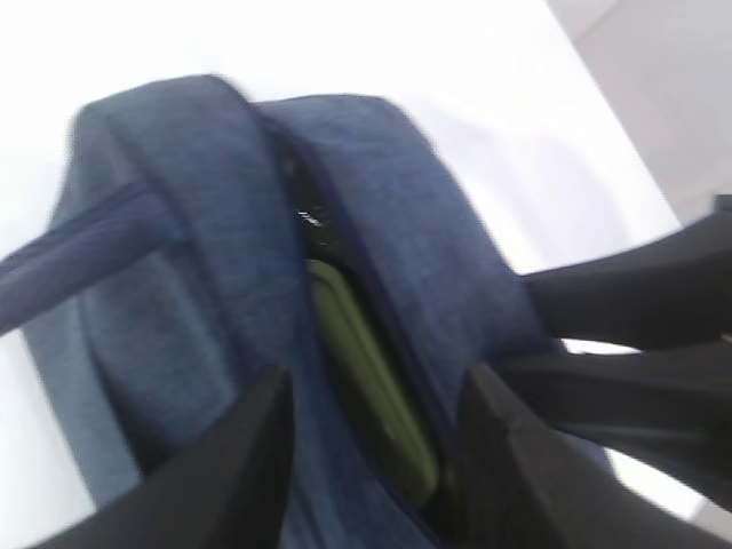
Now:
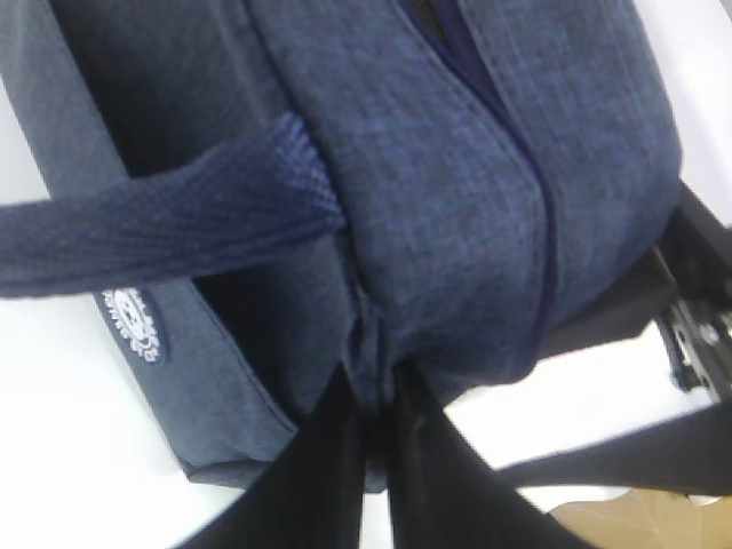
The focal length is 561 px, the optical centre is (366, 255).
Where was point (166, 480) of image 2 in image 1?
out of view
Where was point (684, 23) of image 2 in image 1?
[640, 211]
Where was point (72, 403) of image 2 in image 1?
out of view
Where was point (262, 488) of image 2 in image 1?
on the gripper
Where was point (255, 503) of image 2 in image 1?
on the gripper
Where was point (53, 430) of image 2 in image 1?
out of view
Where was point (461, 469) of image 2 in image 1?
on the gripper
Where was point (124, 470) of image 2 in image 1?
out of view
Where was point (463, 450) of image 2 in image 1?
on the gripper
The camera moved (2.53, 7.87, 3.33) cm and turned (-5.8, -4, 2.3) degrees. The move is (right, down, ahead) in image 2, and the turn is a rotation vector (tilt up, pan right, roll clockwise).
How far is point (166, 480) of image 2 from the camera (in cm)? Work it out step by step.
Same point in image 1: out of view, so can't triangulate
Depth by eye ~ 21.6 cm
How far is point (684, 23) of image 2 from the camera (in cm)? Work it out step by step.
Same point in image 1: (640, 211)
Lens distortion: small
Corrected for the turn = (640, 211) rotated by (5.8, 4, -2.3) degrees = (692, 138)
Shift in y = 138 - 23 = 115 px
Pixels from centre = 138 - 255 = -117 px
Depth = (focal length * move down - pixels from centre * move ahead) / shift = (561 * 7.87 - (-117) * 3.33) / 115 = (4415.07 - (-389.61)) / 115 = 4804.68 / 115 = 41.8 cm
